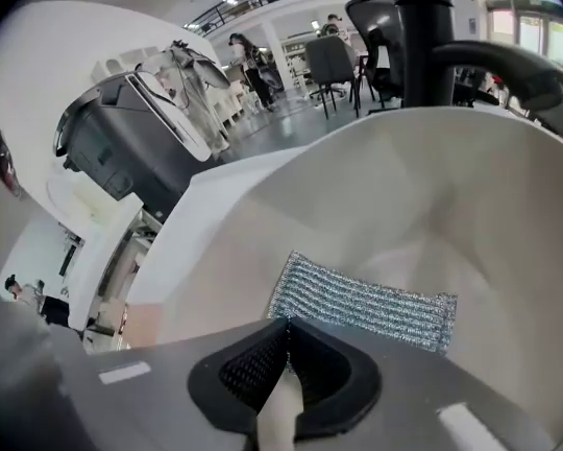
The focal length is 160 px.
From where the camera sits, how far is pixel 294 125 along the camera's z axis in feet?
5.74

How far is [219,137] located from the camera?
1.82 meters

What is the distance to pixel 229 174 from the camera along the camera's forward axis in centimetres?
25.4

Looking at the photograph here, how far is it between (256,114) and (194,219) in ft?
11.54

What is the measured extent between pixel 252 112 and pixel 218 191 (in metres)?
3.70

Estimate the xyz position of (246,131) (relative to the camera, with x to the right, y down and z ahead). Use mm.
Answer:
(-545, -1462, 2250)

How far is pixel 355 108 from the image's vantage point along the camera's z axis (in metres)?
1.64

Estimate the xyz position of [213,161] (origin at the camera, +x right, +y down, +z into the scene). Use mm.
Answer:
(-539, -511, 1166)

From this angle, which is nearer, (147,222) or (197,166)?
(147,222)

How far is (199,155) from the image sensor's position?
3.377ft

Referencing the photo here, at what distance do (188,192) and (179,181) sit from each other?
2.476ft

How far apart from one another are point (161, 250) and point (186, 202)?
0.10 metres

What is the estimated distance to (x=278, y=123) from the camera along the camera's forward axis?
6.494 feet

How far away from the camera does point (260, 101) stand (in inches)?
114.41

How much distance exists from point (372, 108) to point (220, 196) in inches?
88.74

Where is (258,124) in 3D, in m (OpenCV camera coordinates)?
(-0.377, -1.586, 2.276)

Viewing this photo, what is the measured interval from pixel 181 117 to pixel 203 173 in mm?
1064

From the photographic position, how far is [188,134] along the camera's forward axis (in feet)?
3.09

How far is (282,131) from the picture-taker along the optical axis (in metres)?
1.74
